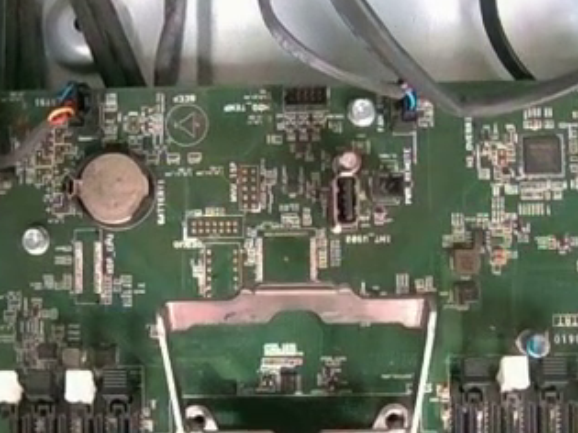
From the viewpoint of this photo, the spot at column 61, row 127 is 8.4 inches away.
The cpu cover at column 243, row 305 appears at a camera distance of 7.8 inches.
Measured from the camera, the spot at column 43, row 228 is 8.2 inches away.
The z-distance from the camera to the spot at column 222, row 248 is 8.2 inches.
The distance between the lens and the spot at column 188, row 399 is 8.0 inches.
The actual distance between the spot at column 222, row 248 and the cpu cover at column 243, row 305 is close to 0.8 inches.
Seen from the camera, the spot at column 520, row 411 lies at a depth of 7.9 inches.
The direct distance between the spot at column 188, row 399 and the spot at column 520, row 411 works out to 3.7 inches.
